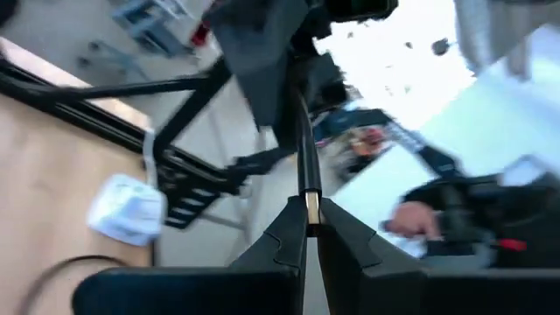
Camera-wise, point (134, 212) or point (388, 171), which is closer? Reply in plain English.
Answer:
Comparing point (134, 212) with point (388, 171), the nearer to the camera is point (134, 212).
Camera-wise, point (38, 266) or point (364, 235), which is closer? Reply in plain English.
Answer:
Comparing point (38, 266) with point (364, 235), the nearer to the camera is point (364, 235).
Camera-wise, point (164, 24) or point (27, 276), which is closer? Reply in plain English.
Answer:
Comparing point (164, 24) with point (27, 276), the nearer to the camera is point (27, 276).
